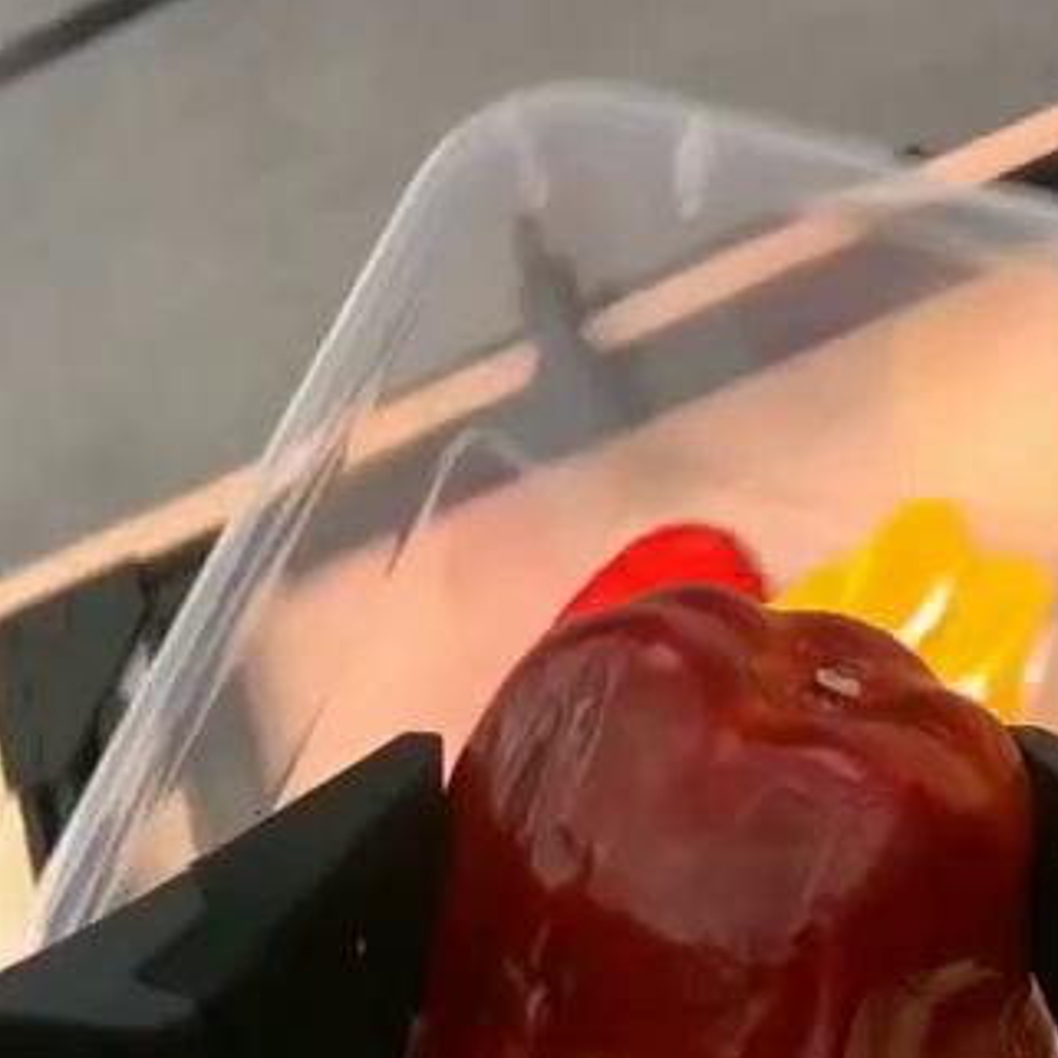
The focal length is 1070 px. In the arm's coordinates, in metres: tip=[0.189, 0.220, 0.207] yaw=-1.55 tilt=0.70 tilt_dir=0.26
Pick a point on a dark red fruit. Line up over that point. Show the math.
Dark red fruit: pixel (730, 832)
Going straight down, the gripper lands at: (734, 759)
Gap right in the image ≈ 0.002 m
Gap up in the image ≈ -0.009 m
Image right, in the arm's axes = (cos(yaw), sin(yaw)) = (cos(-1.55), sin(-1.55)) = (0.021, -1.000)
Image up, in the arm's axes = (-sin(yaw), cos(yaw)) = (1.000, 0.021)
Move = gap right × image right + gap up × image up = 0.002 × (0.021, -1.000) + (-0.009) × (1.000, 0.021) = (-0.009, -0.002) m
Goal = tip + move = (0.189, 0.220) + (-0.009, -0.002) = (0.180, 0.218) m
Distance to move = √((-0.009)² + (-0.002)²) = 0.009 m
Lined up already (within 0.02 m)? 0.009 < 0.02, so yes
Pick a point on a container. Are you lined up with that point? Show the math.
Container: pixel (568, 271)
Going straight down, the gripper lands at: (734, 759)
Gap right in the image ≈ -0.048 m
Gap up in the image ≈ 0.135 m
Image right, in the arm's axes = (cos(yaw), sin(yaw)) = (cos(-1.55), sin(-1.55)) = (0.021, -1.000)
Image up, in the arm's axes = (-sin(yaw), cos(yaw)) = (1.000, 0.021)
Move = gap right × image right + gap up × image up = -0.048 × (0.021, -1.000) + 0.135 × (1.000, 0.021) = (0.134, 0.051) m
Goal = tip + move = (0.189, 0.220) + (0.134, 0.051) = (0.323, 0.271) m
Distance to move = √(0.134² + 0.051²) = 0.143 m
Lined up (within 0.02 m)? 0.143 ≥ 0.02, so no
